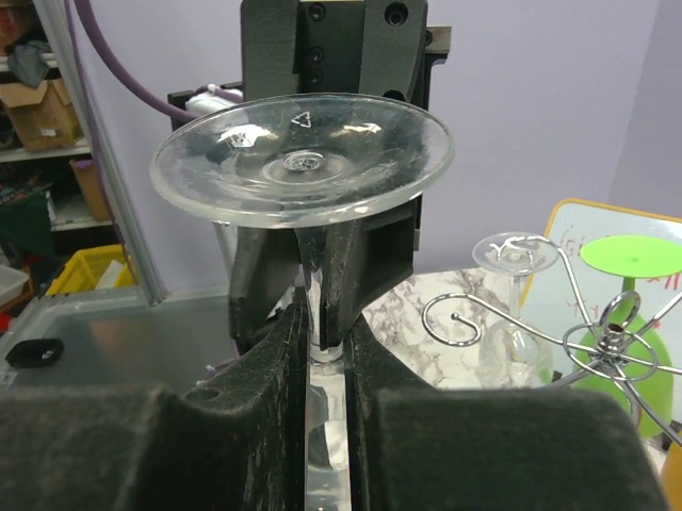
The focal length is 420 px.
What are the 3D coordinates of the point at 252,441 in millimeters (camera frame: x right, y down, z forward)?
(-11, 22, 51)

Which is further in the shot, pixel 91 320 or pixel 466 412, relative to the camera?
pixel 91 320

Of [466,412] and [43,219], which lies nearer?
[466,412]

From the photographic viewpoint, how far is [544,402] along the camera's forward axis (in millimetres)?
32

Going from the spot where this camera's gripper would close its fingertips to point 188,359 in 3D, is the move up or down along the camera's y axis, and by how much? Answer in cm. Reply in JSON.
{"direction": "down", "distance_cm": 16.3}

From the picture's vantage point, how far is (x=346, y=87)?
0.152 m

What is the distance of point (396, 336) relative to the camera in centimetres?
77.1

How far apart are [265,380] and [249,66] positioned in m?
0.112

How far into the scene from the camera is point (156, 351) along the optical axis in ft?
2.542

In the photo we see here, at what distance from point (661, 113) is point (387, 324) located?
0.661 metres

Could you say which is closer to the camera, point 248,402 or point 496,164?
point 248,402

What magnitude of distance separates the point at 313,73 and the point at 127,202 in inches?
29.63

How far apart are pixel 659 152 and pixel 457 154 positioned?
385 mm

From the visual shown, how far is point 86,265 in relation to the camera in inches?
89.82

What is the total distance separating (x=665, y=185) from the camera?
0.801 meters

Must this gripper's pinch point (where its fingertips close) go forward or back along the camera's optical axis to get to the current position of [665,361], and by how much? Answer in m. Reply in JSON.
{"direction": "forward", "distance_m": 0.209}

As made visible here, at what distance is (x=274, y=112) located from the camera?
12.3cm

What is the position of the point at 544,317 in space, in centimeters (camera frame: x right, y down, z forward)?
(31.6, 9.4, 65.9)

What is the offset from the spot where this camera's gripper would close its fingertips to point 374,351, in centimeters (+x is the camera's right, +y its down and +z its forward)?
(1.3, 0.2, -5.4)

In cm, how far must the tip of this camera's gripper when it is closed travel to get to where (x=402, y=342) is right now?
63.1

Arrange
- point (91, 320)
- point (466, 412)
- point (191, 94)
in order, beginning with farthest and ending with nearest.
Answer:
point (91, 320)
point (191, 94)
point (466, 412)

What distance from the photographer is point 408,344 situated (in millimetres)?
753

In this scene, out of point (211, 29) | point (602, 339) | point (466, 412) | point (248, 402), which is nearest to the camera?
point (466, 412)

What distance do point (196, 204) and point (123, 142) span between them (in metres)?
0.792

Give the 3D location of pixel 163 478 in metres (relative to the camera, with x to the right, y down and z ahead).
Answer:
(-0.015, 0.019, 0.035)

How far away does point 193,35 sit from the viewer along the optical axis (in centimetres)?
68.1
